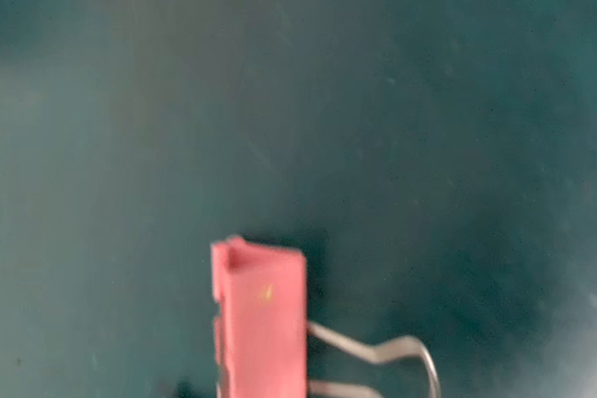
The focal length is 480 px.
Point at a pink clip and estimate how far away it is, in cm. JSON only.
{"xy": [256, 273], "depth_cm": 11.4}
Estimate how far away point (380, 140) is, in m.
0.11
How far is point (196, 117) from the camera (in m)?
0.13
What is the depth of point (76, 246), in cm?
15.3
